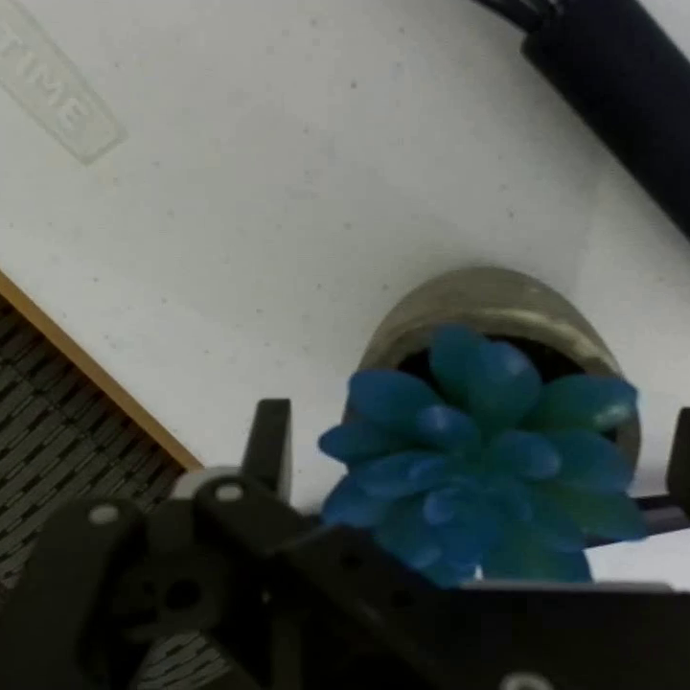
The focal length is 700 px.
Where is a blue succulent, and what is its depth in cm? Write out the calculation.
Pixel: (488, 475)
Edges: (336, 459), (618, 449)
Size in the image = √((618 - 336)² + (459 - 449)²) = 282 px
Actual size ≈ 5.5 cm
Distance from the camera = focal length × actual size / size in the image = 700 × 5.5 / 282 = 13.7 cm
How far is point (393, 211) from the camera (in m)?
0.184
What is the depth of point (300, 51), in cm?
17.0
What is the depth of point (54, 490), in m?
0.320
